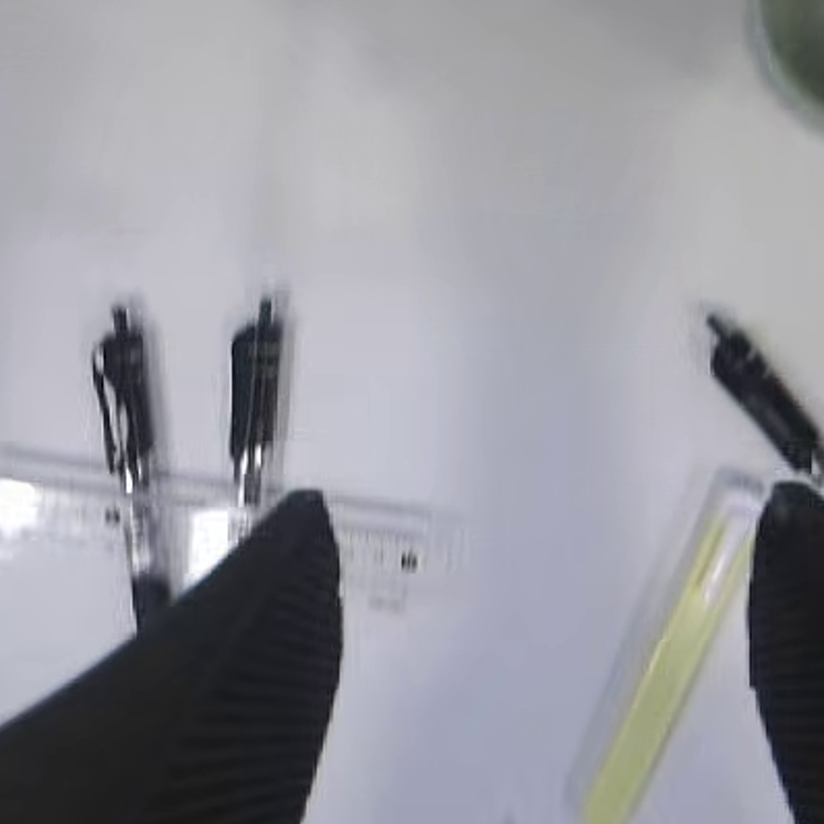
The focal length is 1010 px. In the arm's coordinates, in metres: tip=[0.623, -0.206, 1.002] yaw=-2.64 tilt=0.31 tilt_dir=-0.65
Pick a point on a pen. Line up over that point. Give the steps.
Pen: pixel (121, 352)
Spot straight below the gripper: (609, 289)
Gap right in the picture ~ -0.161 m
Gap up in the picture ~ -0.021 m
Picture right, in the arm's axes = (cos(yaw), sin(yaw)) = (cos(-2.64), sin(-2.64)) = (-0.877, -0.481)
Picture up, in the arm's axes = (-sin(yaw), cos(yaw)) = (0.481, -0.877)
Move = gap right * picture right + gap up * picture up = -0.161 * (-0.877, -0.481) + (-0.021) * (0.481, -0.877) = (0.131, 0.096) m
Target = tip + move = (0.623, -0.206) + (0.131, 0.096) = (0.754, -0.110) m
Length of the move = sqrt(0.131**2 + 0.096**2) = 0.162 m
Lined up before the move (within 0.02 m)? 0.162 >= 0.02, so no
